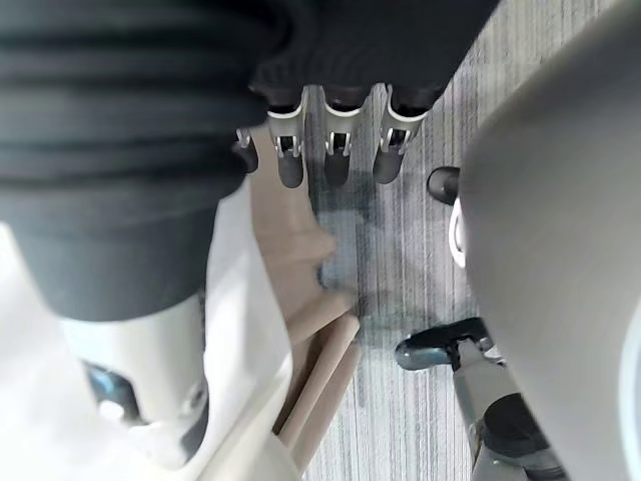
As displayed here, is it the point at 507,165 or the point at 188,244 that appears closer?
the point at 188,244

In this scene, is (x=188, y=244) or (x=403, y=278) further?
(x=403, y=278)

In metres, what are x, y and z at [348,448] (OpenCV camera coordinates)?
(0.094, 0.512, 0.790)

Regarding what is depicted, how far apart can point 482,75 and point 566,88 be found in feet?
1.83

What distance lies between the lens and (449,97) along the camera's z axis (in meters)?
0.57

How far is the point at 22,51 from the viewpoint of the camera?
0.04 meters

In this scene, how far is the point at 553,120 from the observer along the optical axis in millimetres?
112

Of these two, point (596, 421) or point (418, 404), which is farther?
point (418, 404)

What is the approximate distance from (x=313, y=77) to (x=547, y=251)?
100mm

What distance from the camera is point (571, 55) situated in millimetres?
112

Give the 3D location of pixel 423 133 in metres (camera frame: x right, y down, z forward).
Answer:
(0.217, -0.232, 0.592)

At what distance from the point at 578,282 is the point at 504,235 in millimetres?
40

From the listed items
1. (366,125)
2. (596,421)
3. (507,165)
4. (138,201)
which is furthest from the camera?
(366,125)

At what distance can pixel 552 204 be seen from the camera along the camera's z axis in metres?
0.11

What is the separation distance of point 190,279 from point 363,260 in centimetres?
62.2

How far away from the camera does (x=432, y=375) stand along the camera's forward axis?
2.289 feet

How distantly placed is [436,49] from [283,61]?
35mm

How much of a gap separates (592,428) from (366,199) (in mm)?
573

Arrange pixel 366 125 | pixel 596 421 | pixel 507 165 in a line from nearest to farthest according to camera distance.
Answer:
1. pixel 596 421
2. pixel 507 165
3. pixel 366 125

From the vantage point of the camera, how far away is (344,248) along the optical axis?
671mm

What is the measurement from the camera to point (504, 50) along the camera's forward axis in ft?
1.76

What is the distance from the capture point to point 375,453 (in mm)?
778

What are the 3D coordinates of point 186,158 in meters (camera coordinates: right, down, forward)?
(-0.021, -0.016, 0.051)
